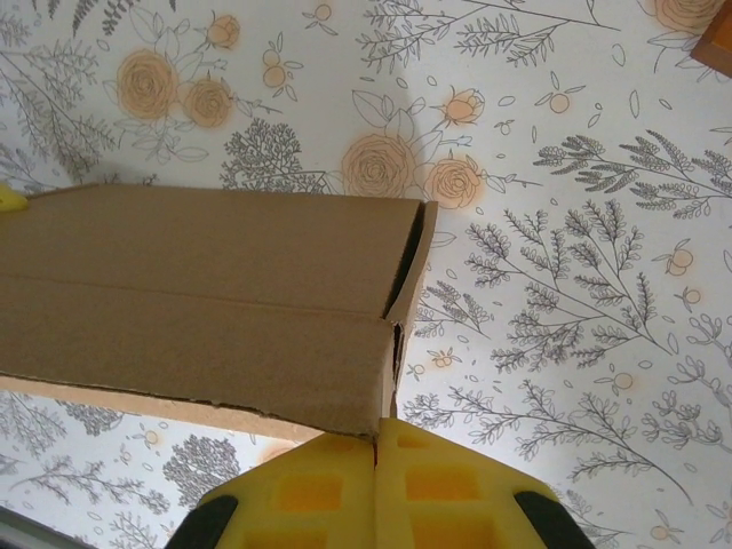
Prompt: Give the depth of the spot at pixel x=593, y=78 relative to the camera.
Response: Seen from the camera, the spot at pixel x=593, y=78 lies at a depth of 8.6 in.

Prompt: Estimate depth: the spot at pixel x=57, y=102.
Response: The camera is separated from the spot at pixel x=57, y=102 by 10.8 in.

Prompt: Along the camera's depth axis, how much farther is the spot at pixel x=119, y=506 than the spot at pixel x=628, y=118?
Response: The depth gap between the spot at pixel x=628, y=118 and the farther spot at pixel x=119, y=506 is 3.6 in.

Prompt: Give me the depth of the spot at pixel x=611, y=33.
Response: The spot at pixel x=611, y=33 lies at roughly 8.4 in from the camera.

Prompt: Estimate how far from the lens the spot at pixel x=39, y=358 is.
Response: The spot at pixel x=39, y=358 appears at a camera distance of 3.8 in.

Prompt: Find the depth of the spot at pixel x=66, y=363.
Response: The camera is separated from the spot at pixel x=66, y=363 by 3.7 in.

